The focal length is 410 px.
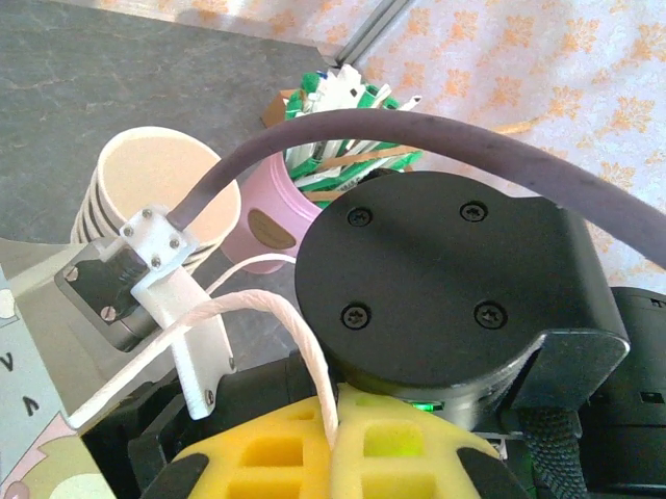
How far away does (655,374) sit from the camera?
0.439 feet

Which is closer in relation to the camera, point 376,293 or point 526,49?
point 376,293

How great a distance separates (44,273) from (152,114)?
17.01 inches

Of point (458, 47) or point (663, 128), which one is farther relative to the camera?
point (458, 47)

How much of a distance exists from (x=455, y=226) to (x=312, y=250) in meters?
0.03

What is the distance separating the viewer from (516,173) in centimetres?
6.7

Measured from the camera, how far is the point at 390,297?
0.290ft

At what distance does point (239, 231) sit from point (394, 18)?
1.945 ft

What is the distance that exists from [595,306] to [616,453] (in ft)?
0.25

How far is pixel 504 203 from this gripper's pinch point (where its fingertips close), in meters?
0.06

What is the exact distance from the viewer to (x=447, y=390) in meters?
0.08

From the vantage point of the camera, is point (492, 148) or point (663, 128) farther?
point (663, 128)

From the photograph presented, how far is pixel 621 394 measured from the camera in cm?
13.2

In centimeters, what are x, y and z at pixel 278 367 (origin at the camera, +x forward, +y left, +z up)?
(15.2, 1.8, -4.3)

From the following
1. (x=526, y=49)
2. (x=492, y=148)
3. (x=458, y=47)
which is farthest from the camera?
(x=458, y=47)

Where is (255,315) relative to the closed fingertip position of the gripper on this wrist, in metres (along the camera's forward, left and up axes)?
(0.380, 0.085, -0.041)

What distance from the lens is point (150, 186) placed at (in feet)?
0.81

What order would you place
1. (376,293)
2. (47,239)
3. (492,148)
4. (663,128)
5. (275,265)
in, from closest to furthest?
(492,148) < (376,293) < (47,239) < (275,265) < (663,128)

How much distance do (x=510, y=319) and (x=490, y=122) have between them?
0.73m

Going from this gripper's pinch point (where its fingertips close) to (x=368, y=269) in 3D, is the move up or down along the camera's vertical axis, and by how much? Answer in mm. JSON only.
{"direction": "up", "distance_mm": 30}

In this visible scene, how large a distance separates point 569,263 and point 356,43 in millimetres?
873

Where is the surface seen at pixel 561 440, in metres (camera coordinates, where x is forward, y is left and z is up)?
(0.113, -0.065, -0.053)

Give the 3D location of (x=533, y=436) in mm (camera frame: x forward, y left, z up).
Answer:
(116, -59, -53)

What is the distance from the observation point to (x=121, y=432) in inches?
5.38

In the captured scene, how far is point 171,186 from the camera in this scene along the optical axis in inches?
10.00

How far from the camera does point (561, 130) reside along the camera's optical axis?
654mm

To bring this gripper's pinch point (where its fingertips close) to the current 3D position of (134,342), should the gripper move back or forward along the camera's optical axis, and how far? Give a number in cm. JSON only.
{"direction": "forward", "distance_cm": 5.1}
